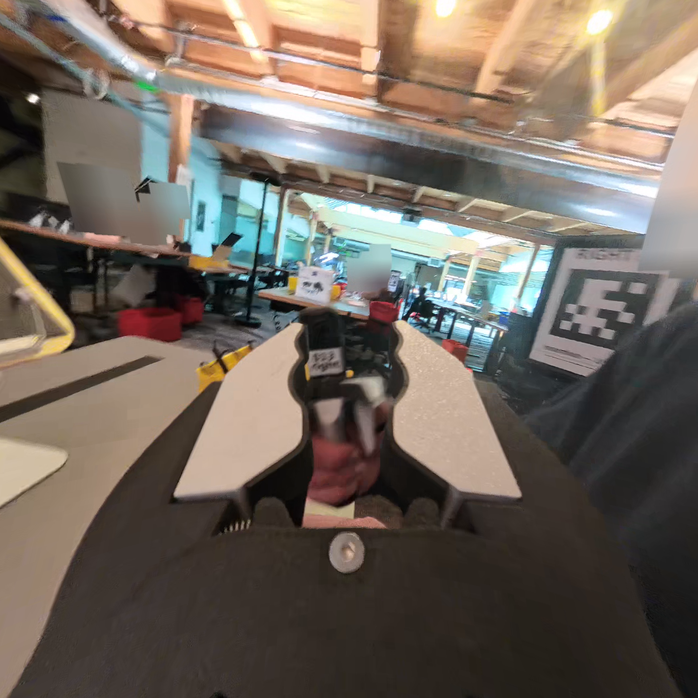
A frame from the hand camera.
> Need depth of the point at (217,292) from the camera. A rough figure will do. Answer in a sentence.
It's 4.3 m away.
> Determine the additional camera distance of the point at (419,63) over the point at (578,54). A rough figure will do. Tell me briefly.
Something like 0.6 m.
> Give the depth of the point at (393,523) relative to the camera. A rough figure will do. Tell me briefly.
Maybe 0.4 m.
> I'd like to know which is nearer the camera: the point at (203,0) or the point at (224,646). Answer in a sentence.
The point at (224,646) is closest.
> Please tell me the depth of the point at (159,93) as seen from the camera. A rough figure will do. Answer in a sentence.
The camera is 4.9 m from the point at (159,93).
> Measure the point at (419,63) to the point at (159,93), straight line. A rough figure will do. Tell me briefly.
Looks like 4.4 m.
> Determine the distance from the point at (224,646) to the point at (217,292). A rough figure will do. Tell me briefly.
roughly 4.7 m
